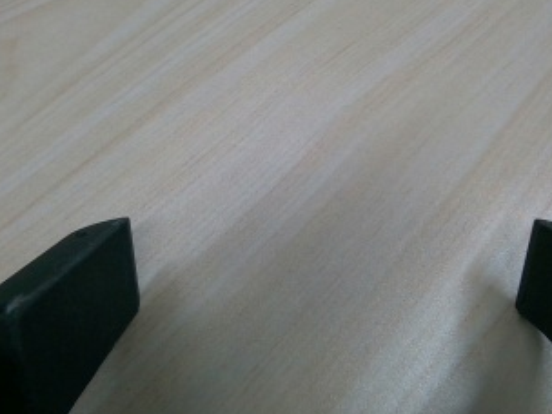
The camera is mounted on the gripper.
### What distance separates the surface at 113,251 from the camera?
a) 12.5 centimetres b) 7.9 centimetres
b) 7.9 centimetres

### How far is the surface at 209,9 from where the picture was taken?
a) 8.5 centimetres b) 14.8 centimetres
b) 14.8 centimetres

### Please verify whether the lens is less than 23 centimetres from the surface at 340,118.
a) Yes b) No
a) Yes

